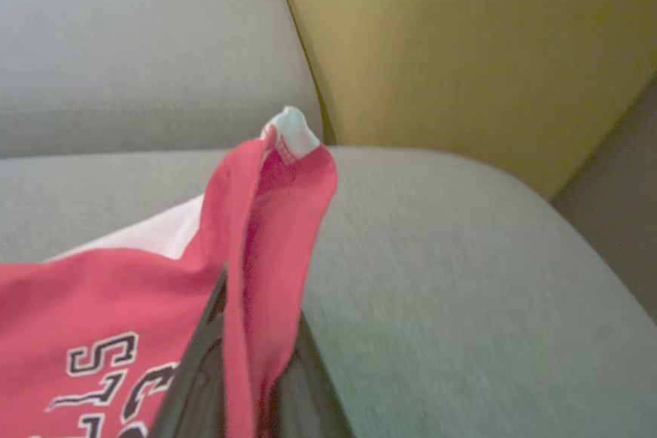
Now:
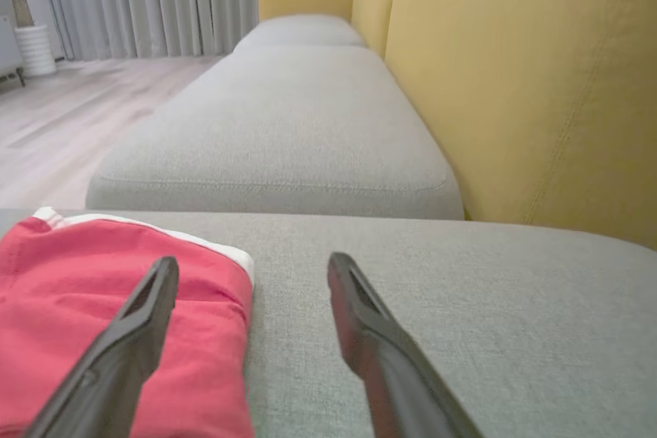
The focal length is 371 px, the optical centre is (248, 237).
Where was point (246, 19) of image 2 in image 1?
out of view
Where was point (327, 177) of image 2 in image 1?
[155, 97]
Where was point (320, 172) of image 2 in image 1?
[146, 90]
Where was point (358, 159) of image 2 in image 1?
[194, 70]
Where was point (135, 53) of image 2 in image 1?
out of view
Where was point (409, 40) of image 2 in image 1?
out of view
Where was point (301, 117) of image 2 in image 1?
[133, 13]
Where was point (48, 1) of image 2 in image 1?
out of view
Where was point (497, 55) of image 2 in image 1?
out of view
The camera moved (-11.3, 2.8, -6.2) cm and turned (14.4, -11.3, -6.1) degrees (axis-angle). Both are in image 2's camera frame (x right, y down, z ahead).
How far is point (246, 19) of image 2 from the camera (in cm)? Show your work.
Match in image 1: out of view, so can't triangulate
Depth by eye: about 319.4 cm
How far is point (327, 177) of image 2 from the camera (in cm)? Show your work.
Match in image 1: (155, 97)
Lens distortion: small
With the camera's turn undone = (155, 97) rotated by (-14.4, 11.3, 6.1) degrees = (243, 194)
Disparity in x = 243 - 327 = -84 px
Pixels from centre = 243 - 248 = -5 px
Depth = (focal length * move right - pixels from centre * move ahead) / disparity = (371 * (-11.3) - (-5) * (-6.2)) / (-84) = (-4192.3 - 31) / (-84) = -4223.3 / (-84) = 50.3 cm
